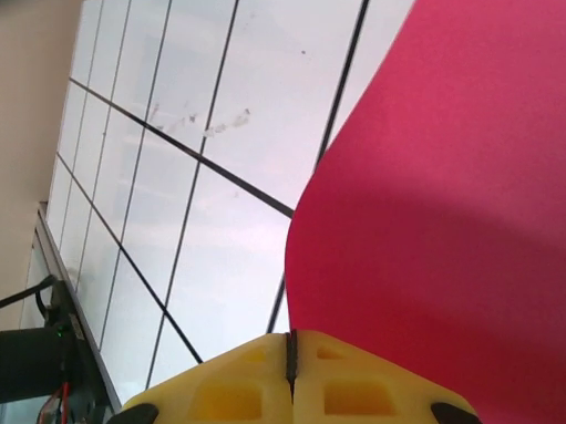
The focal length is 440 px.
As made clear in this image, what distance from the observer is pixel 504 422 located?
0.109 m

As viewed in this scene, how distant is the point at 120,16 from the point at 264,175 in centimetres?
30.0

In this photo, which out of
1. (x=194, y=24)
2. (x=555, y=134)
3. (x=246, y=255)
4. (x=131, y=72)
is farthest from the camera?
(x=131, y=72)

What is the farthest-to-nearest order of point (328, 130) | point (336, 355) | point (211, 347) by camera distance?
1. point (211, 347)
2. point (328, 130)
3. point (336, 355)

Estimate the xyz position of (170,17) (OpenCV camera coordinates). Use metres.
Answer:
(-0.081, -0.139, 0.306)

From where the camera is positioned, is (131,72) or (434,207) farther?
(131,72)

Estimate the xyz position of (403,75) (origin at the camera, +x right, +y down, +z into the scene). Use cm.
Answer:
(3.8, -4.2, 13.4)

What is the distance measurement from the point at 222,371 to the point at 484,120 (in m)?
0.093

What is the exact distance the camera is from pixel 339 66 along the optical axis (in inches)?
6.61

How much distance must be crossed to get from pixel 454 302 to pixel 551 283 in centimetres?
2.4

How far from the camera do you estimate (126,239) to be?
345 millimetres

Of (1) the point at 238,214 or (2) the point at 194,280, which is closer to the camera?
(1) the point at 238,214

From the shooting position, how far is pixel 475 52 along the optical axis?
11.9cm

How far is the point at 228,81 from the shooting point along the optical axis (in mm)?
235

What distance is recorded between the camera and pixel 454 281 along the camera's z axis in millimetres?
118

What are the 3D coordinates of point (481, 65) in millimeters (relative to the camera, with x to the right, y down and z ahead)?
(54, -40, 118)

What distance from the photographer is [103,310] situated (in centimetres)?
38.0

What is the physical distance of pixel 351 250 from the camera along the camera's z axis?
0.135 meters

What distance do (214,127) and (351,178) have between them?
128mm

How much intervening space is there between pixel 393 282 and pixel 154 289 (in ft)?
0.678

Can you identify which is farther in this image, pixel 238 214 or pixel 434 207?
pixel 238 214

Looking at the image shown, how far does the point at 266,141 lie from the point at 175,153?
0.332 feet

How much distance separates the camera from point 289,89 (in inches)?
7.55
